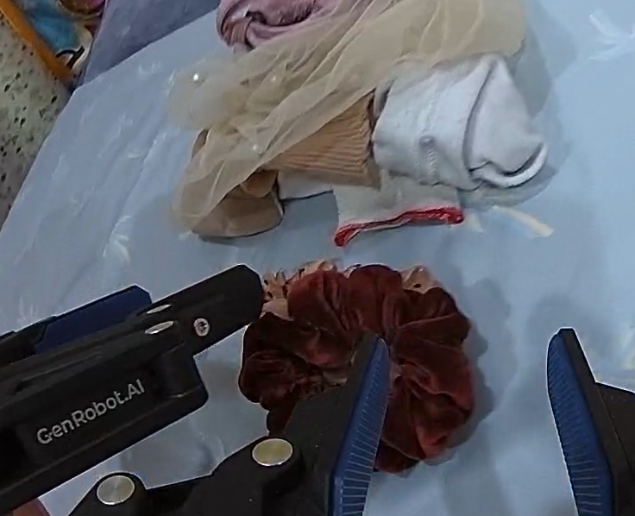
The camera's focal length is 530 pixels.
How much deeper does the surface at (110,313) sit in the image than the surface at (95,346) (cm)? No need to be exact. Format: JSON

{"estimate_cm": 9}

Which is closest to the camera between the surface at (169,450) and the surface at (267,467)? Format: JSON

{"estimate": "surface at (267,467)"}

the depth at the surface at (272,456) (cm)? No need to be exact. Format: JSON

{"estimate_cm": 8}

Find the depth of the surface at (440,367). In cm, please. No need to be exact. Format: JSON

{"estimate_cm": 16}

